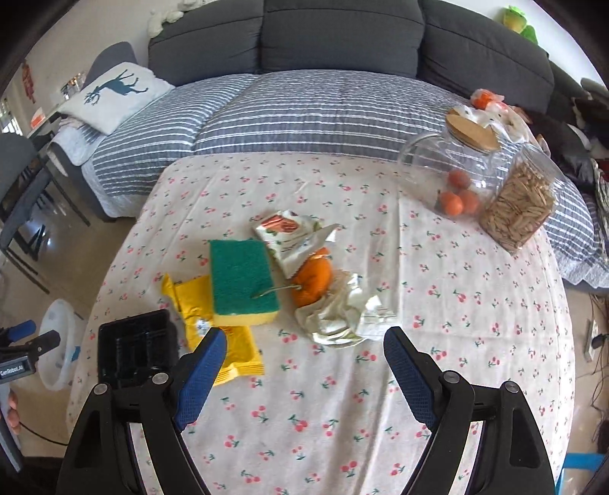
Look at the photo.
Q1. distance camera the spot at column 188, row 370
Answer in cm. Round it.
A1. about 8 centimetres

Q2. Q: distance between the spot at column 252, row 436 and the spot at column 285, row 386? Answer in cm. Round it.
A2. about 6 centimetres

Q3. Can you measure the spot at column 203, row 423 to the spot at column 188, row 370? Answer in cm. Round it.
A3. about 16 centimetres

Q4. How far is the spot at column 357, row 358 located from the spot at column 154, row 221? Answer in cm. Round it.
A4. about 36 centimetres

